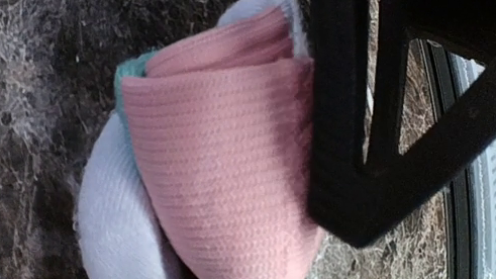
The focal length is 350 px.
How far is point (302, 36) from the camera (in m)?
0.083
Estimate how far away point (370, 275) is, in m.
0.144
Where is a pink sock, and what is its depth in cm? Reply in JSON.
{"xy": [218, 113], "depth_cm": 6.6}
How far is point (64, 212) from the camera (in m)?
0.085
